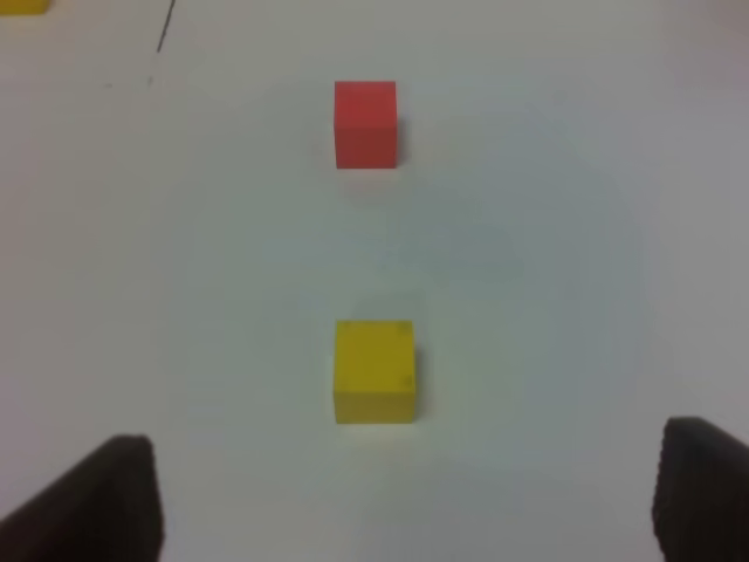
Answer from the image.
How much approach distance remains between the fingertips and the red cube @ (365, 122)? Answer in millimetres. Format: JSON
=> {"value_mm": 344}
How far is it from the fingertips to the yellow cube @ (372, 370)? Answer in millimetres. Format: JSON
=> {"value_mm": 227}
